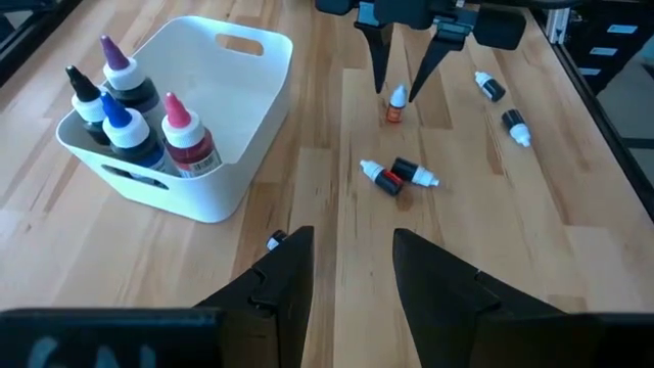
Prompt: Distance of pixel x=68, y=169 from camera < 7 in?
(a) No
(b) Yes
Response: (a)

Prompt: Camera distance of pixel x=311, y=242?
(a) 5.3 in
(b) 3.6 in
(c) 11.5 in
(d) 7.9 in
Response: (b)

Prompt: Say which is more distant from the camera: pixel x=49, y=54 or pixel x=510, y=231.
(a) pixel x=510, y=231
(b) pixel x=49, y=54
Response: (b)

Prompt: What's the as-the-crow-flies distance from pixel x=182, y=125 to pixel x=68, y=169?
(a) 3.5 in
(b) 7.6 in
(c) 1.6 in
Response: (b)

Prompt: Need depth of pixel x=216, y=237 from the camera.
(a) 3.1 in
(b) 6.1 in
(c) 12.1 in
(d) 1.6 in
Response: (c)

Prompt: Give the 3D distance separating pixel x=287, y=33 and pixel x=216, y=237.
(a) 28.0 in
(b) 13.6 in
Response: (b)

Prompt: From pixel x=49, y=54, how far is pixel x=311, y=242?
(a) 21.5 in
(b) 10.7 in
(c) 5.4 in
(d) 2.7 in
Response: (a)

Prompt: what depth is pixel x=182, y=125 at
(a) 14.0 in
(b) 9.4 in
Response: (b)

